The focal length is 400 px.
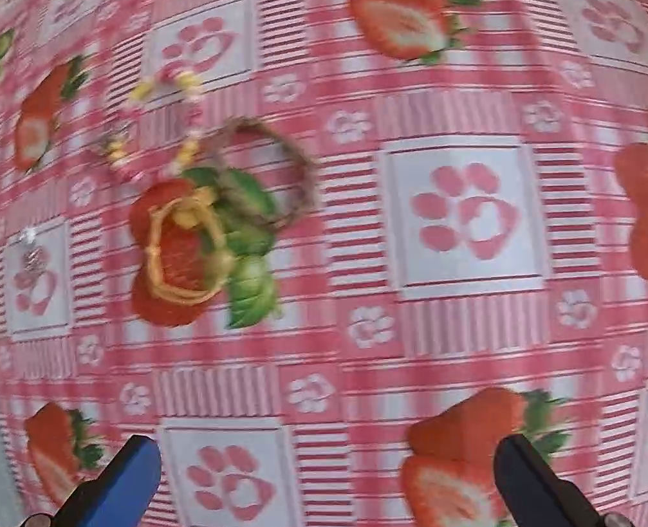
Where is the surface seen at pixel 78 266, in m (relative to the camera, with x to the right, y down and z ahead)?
(-0.145, -0.004, 0.204)

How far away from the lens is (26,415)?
0.674 feet

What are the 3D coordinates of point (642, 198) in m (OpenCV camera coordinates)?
(0.163, -0.042, 0.155)

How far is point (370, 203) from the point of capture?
0.178 meters

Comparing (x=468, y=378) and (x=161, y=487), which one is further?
(x=161, y=487)

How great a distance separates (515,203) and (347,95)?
0.095 m

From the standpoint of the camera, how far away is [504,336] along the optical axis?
0.162 meters

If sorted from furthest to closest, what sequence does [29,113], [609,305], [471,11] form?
[29,113]
[471,11]
[609,305]

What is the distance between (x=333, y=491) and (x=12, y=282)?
25.0 cm

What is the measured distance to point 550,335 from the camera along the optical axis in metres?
0.158

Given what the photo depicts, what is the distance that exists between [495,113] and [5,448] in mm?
394

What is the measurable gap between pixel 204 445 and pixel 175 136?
16.5 centimetres

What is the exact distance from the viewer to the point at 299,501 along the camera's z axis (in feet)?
0.559

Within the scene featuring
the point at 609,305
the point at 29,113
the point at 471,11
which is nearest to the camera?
the point at 609,305

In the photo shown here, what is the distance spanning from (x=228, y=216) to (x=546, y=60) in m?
0.187

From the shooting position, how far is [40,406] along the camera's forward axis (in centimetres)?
20.3

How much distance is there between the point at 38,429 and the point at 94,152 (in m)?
0.187

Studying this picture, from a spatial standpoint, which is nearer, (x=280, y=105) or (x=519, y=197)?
(x=519, y=197)

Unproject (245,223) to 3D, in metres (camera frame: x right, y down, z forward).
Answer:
(-0.037, -0.019, 0.186)

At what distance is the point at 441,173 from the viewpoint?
173mm

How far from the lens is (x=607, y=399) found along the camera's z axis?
14.9 cm

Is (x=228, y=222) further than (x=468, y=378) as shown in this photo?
Yes

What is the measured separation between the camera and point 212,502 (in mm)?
178
